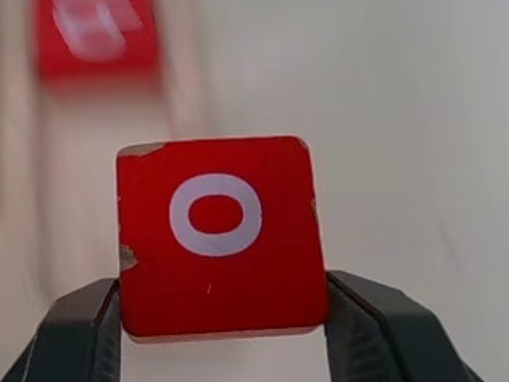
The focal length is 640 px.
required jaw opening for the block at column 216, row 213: 31 mm
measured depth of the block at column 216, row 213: 102 mm
